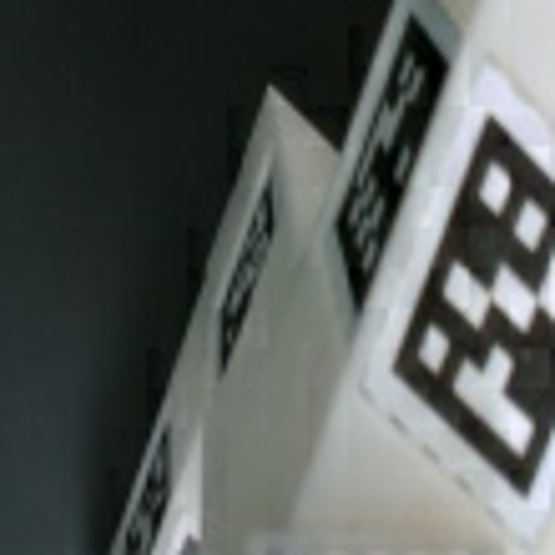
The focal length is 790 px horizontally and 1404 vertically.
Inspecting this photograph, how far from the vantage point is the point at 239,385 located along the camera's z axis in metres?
0.12

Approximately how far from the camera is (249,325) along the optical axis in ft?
0.47

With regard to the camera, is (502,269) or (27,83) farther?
(27,83)

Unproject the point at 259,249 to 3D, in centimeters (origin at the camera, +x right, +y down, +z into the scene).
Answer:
(-0.3, -0.3, 15.2)

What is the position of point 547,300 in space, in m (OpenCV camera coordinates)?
(0.031, 0.001, 0.090)

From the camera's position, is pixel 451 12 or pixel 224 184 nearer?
pixel 451 12

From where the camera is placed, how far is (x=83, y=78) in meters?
0.18

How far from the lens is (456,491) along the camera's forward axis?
0.09 meters

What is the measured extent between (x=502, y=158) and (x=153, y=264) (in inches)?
4.52

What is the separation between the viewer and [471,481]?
0.307 ft

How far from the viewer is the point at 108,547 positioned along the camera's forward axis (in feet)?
0.66

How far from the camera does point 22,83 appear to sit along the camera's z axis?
0.584 feet

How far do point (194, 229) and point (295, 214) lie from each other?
0.177 feet

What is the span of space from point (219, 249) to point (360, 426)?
95mm

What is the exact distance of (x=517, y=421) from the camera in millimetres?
93

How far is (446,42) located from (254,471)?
0.04 m

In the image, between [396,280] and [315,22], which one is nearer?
[396,280]

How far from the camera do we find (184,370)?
0.18 meters

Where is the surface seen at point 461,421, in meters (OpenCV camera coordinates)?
(0.021, 0.009, 0.092)
